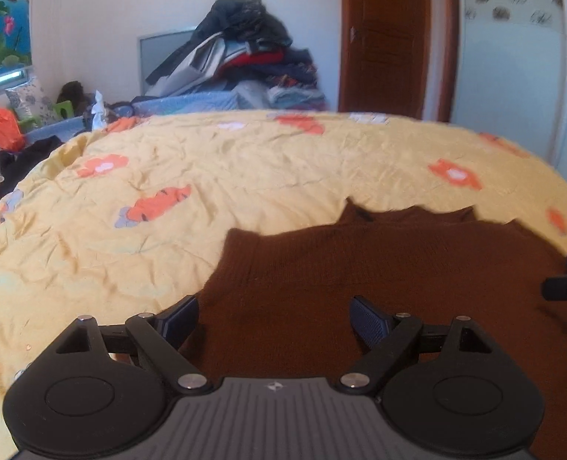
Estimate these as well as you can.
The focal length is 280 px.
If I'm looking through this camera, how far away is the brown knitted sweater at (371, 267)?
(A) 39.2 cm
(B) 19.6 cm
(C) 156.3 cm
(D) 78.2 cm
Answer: B
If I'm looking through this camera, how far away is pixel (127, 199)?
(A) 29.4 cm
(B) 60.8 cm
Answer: A
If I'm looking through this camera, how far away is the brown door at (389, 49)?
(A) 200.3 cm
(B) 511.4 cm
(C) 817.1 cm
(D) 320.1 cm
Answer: A
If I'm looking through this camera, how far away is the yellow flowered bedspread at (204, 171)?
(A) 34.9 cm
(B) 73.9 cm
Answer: A
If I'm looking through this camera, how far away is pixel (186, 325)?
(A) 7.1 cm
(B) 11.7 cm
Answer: B
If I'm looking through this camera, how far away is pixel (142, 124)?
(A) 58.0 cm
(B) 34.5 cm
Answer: A
